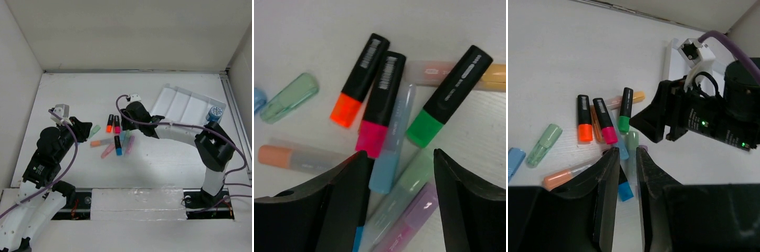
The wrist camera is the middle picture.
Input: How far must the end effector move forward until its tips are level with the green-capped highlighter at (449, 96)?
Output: About 6.2 cm.
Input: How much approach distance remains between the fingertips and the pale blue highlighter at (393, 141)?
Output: About 4.3 cm.
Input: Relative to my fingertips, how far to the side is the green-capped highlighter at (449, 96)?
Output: 4.3 cm to the right.
